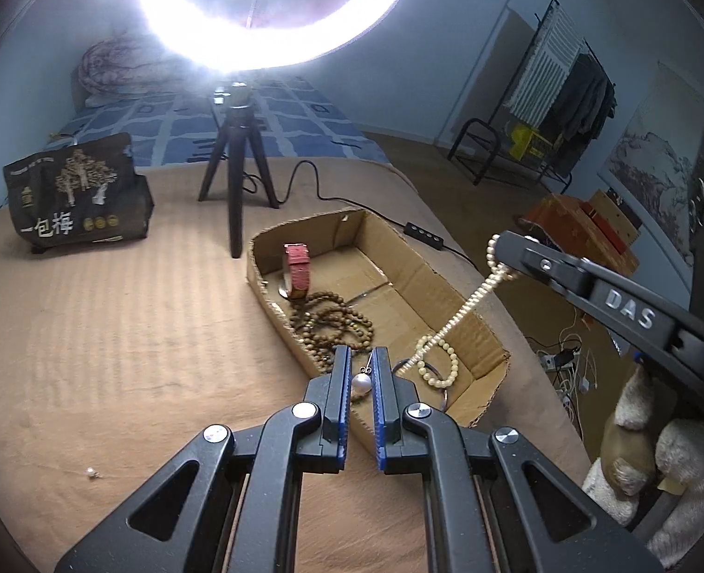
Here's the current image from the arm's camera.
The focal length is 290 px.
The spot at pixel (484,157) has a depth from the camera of 2.2 m.
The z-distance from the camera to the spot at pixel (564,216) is 1.2 m.
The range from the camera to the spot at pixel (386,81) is 1.4 m.
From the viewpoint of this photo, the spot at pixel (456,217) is 1.3 m away.
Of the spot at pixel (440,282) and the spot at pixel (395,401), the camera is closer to the spot at pixel (395,401).
